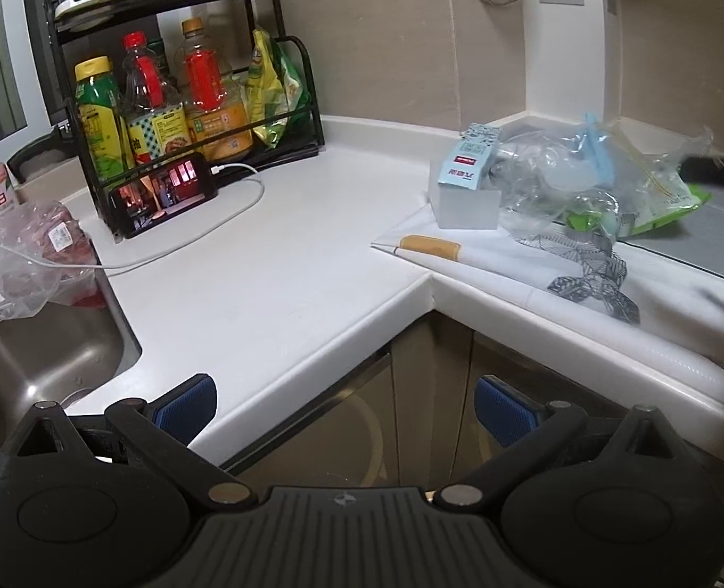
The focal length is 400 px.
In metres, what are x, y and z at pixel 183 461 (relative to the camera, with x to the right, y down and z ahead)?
(-0.035, 0.033, 0.067)

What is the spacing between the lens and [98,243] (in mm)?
520

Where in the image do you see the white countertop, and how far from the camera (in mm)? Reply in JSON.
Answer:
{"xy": [271, 268], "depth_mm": 396}

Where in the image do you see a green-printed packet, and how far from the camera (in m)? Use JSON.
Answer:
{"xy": [665, 207], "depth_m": 0.329}

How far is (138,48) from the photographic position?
0.449 metres

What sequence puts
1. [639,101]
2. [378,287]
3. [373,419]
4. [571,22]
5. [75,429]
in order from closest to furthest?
[75,429] < [378,287] < [373,419] < [571,22] < [639,101]

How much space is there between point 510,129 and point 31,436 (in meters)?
0.677

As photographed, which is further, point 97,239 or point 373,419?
point 97,239

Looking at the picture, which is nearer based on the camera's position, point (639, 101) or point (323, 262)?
point (323, 262)

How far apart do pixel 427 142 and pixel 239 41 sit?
1.592 ft

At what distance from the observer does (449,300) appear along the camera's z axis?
13.80 inches

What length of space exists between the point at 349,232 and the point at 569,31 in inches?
20.27

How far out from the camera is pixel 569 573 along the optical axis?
3.9 centimetres

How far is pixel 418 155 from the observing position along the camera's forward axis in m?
0.578

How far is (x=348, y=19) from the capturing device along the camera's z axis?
52.9cm

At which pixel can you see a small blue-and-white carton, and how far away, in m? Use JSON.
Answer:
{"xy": [466, 167], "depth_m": 0.368}

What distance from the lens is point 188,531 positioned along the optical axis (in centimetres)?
4.8

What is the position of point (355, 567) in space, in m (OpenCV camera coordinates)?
(-0.001, 0.037, 0.044)

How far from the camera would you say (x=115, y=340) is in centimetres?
54.7

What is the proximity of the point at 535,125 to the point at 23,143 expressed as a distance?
98.1 centimetres
